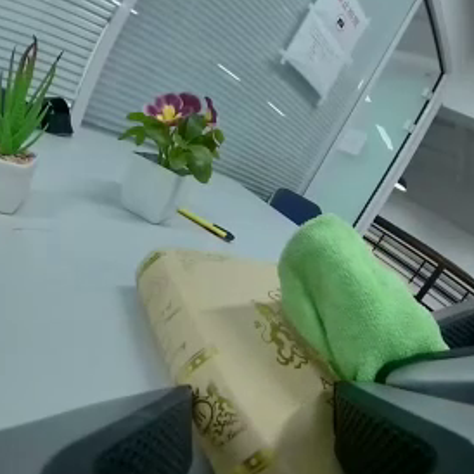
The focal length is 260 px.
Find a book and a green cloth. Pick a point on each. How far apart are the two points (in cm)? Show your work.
Book: at (225, 339), depth: about 11.5 cm
Green cloth: at (348, 307), depth: about 9.8 cm
Gap in the image plane: about 5.3 cm
Depth gap = 11.5 - 9.8 = 1.7 cm
Total distance = sqrt(gap in the image plane^2 + depth gap^2) = sqrt(5.3^2 + 1.7^2) = 5.6 cm
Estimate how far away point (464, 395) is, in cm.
6.8
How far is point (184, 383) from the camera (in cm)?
10.8
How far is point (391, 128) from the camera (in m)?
1.70
